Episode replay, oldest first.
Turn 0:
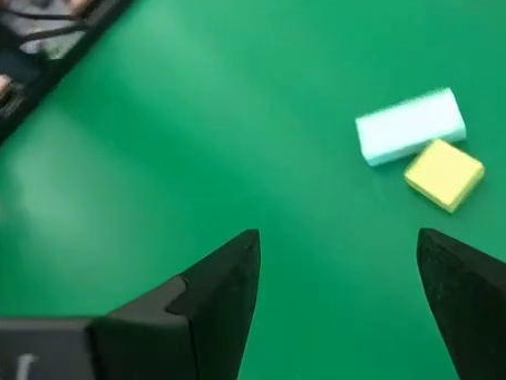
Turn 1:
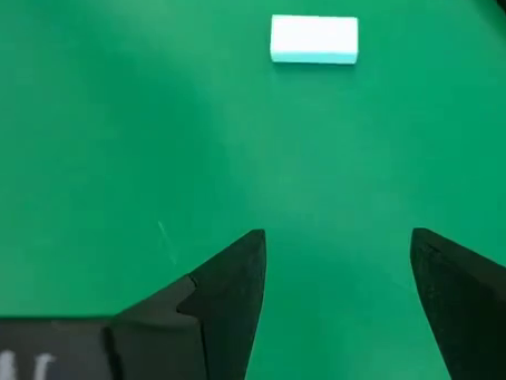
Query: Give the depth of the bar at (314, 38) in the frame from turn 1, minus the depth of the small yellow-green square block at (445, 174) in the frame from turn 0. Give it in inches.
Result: 2 inches
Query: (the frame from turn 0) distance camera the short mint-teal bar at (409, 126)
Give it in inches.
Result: 9 inches
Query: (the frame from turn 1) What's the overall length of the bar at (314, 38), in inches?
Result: 2 inches
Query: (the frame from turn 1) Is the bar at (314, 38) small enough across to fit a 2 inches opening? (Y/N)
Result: Y
